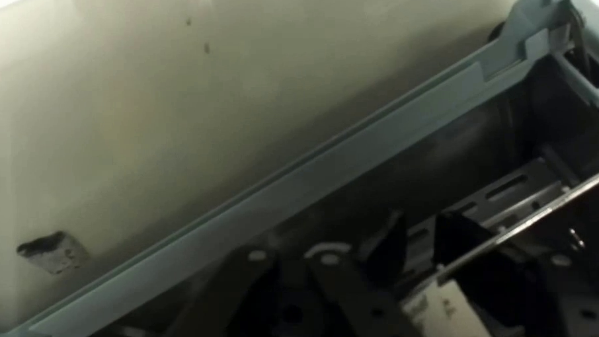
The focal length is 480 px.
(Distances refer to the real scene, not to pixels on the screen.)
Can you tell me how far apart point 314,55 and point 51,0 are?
0.276 feet

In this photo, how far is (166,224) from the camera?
8.93 inches

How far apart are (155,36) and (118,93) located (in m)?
0.025

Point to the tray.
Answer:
(530, 221)

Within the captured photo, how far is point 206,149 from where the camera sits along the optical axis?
0.648 ft

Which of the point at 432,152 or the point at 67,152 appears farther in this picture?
the point at 432,152

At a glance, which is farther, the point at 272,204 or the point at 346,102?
the point at 346,102

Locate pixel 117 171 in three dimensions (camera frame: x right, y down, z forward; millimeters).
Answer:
(-70, 1, 192)

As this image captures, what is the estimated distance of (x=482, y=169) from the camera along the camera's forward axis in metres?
0.236

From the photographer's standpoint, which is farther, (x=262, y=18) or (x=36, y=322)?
(x=36, y=322)

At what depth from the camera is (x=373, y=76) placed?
0.196 metres

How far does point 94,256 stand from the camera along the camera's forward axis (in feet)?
0.749

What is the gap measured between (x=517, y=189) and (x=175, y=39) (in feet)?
0.530

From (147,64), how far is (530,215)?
169mm

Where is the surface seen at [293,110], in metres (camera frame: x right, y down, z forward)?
(-0.002, -0.024, 0.196)

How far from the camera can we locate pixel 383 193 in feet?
0.797

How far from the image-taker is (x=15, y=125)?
0.162 meters

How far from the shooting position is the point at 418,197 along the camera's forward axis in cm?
24.9
